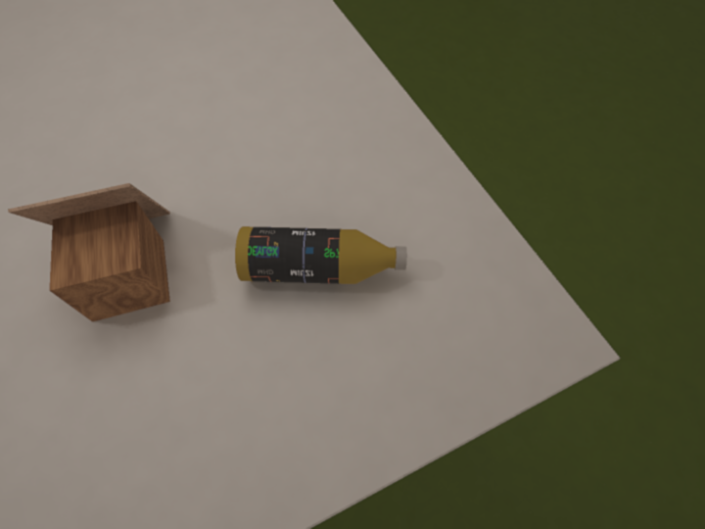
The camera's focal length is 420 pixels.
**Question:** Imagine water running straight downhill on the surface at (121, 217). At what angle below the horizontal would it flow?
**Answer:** 0°.

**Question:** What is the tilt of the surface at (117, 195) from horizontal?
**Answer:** 64°.

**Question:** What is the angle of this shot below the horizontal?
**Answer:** 60°.

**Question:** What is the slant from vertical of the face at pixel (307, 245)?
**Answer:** 80°.

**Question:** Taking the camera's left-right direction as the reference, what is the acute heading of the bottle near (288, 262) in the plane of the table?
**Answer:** 1°.

